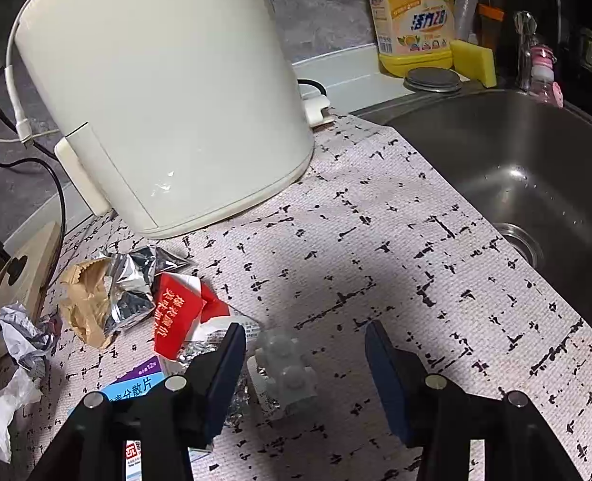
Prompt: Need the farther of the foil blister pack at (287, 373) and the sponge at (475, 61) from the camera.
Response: sponge

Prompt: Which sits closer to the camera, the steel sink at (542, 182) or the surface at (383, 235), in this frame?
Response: surface at (383, 235)

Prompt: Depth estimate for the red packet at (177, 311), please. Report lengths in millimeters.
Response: 171

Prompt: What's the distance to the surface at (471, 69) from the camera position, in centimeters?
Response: 32.6

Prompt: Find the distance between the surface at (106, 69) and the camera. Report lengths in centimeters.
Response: 13.2

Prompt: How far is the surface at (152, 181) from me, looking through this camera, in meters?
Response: 0.198

